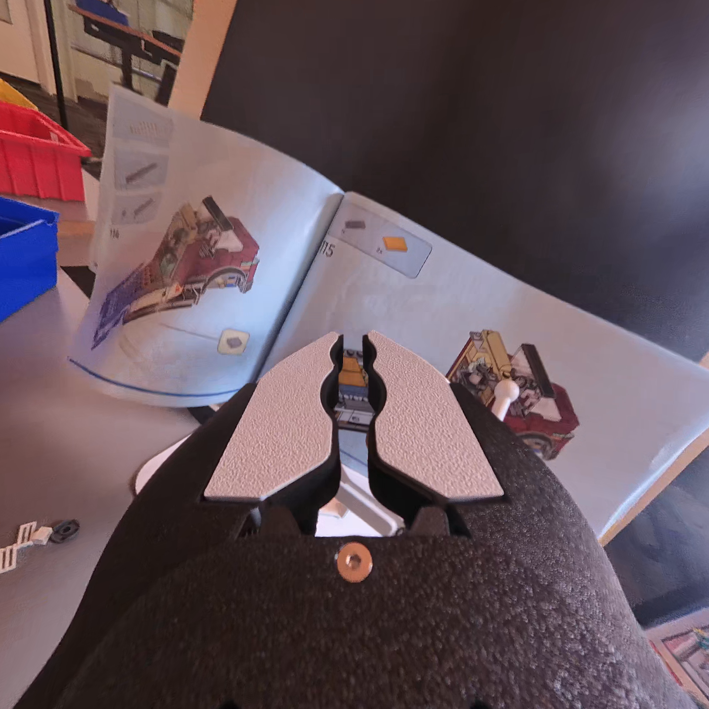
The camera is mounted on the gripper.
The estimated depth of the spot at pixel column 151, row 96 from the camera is 334.4 centimetres.
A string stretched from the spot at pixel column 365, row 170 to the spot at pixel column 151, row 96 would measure 483.0 centimetres.
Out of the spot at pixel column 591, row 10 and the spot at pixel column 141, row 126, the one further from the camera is the spot at pixel column 141, row 126.
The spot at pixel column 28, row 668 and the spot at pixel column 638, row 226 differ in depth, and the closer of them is the spot at pixel column 638, row 226.
